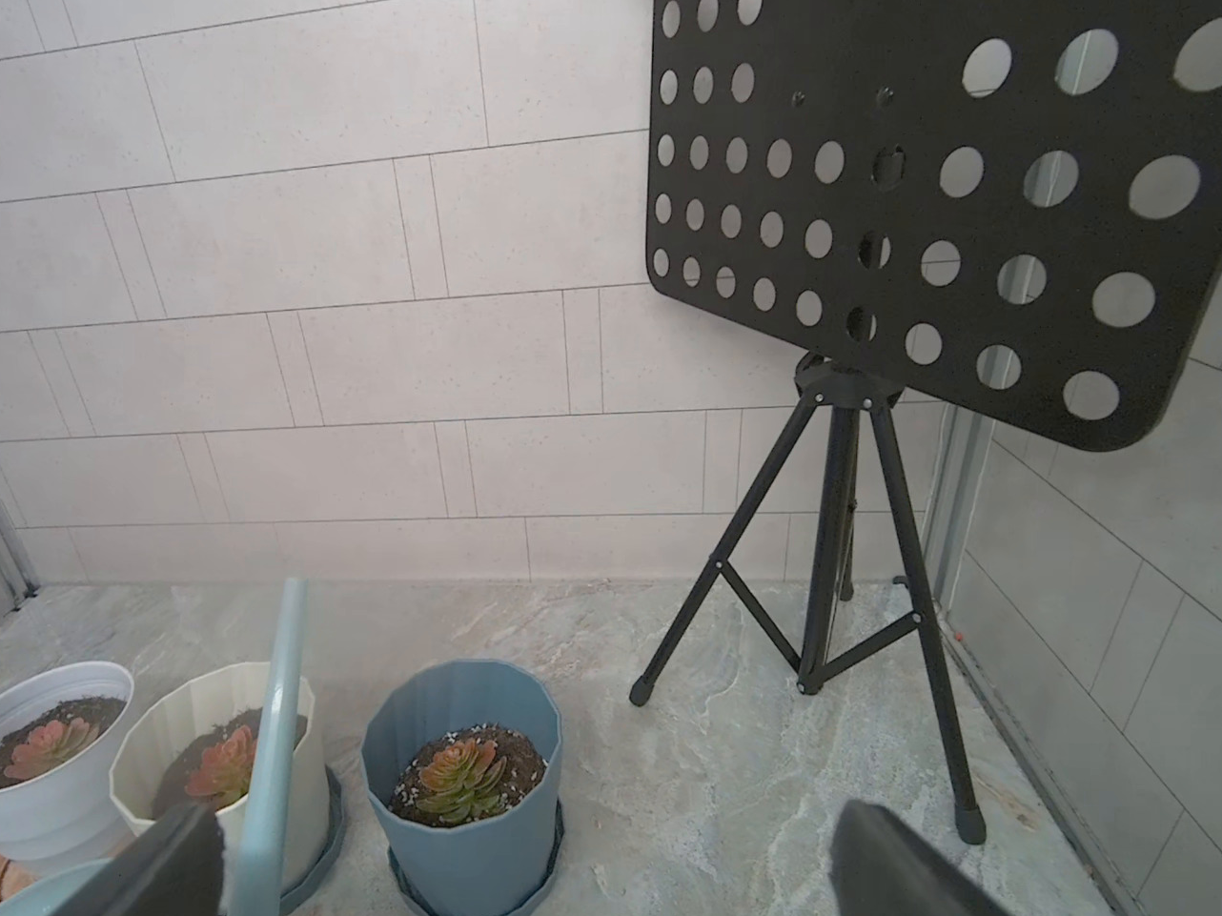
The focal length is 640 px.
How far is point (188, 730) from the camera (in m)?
0.501
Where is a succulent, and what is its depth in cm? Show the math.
Position in the image: (464, 772)
Edge pixels: (419, 778), (498, 784)
Apparent span = √((498 - 419)² + (784 - 778)²) = 79 px
Real span ≈ 5.6 cm
Distance = focal length × real span / apparent span = 640 × 5.6 / 79 = 45.4 cm
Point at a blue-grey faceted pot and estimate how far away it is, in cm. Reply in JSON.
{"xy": [477, 867], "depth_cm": 40.3}
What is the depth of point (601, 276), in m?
0.654
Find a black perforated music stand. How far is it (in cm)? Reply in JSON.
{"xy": [972, 232], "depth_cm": 33.5}
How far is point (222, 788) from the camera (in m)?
0.462
